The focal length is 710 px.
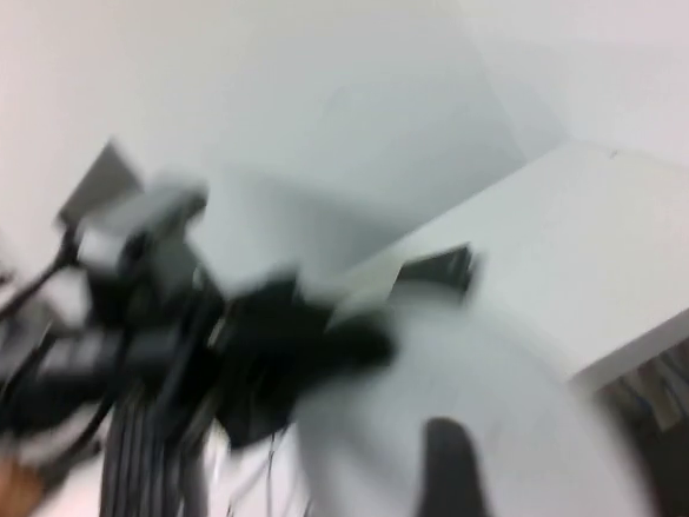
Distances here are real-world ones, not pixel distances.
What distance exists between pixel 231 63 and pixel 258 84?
0.155ft

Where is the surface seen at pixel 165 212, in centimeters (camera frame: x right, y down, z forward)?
(-9.1, -2.3, 36.4)

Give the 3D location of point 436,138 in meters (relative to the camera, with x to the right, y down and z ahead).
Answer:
(0.141, -0.184, 1.105)

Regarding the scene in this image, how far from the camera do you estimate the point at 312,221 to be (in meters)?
1.16

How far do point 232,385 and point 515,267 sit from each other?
2.066 feet

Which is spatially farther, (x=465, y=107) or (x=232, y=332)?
(x=465, y=107)

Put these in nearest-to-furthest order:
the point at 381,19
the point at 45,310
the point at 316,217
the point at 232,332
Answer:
the point at 232,332, the point at 45,310, the point at 381,19, the point at 316,217

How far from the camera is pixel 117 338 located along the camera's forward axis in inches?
13.37

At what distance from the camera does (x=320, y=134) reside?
108.1 centimetres

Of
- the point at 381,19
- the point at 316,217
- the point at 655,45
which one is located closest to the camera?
the point at 655,45

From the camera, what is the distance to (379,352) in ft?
1.02

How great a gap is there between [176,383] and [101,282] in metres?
0.07

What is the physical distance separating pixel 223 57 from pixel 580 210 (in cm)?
52.8

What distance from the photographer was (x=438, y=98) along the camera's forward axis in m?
1.07

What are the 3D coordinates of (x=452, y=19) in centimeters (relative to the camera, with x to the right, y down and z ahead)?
(15.1, -33.4, 101.7)

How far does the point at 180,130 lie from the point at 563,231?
1.844ft

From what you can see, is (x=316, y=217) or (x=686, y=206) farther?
(x=316, y=217)

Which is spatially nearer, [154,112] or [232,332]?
[232,332]

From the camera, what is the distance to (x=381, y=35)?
3.332ft

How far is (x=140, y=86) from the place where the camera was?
102.4 cm

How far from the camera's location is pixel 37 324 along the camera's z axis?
0.36 metres

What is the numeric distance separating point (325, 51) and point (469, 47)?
20.6 centimetres

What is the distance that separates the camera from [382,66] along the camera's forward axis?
1.04 metres
